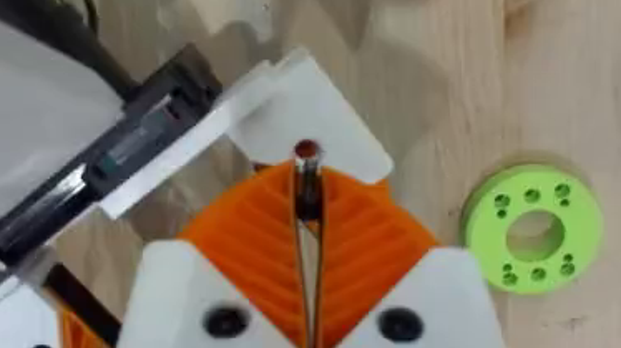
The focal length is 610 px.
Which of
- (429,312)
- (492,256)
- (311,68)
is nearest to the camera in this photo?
(429,312)

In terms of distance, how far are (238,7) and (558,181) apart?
0.23 m

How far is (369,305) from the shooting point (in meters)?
0.13

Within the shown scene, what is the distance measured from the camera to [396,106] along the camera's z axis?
1.272ft

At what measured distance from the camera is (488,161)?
1.314 feet

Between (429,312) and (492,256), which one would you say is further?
(492,256)

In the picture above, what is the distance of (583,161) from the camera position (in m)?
0.40

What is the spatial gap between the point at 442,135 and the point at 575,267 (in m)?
0.12

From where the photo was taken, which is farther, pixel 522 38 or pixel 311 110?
pixel 522 38

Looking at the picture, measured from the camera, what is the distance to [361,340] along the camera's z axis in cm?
11.4

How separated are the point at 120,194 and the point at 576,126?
1.010 feet

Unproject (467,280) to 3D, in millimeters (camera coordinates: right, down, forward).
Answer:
(33, 22, 128)

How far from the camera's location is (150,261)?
133mm

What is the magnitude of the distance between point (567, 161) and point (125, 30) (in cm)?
29.4

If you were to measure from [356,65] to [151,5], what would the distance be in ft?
0.43

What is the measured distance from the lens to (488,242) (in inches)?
15.74

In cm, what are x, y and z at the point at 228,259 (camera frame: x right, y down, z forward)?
(-1.9, 2.0, 14.1)

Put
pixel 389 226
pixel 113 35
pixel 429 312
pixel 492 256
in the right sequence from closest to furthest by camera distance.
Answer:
pixel 429 312 < pixel 389 226 < pixel 113 35 < pixel 492 256

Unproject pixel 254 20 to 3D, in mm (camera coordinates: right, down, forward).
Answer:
(-34, -94, 368)

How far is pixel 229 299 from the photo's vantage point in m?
0.12

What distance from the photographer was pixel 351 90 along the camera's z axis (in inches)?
15.11

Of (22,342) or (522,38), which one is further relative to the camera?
(522,38)
